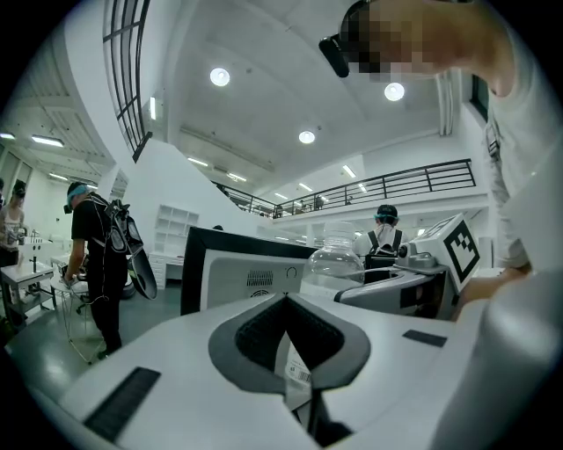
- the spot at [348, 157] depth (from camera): 4.73 meters
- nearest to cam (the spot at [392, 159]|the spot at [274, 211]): the spot at [392, 159]
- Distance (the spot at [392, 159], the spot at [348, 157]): 1.77 meters
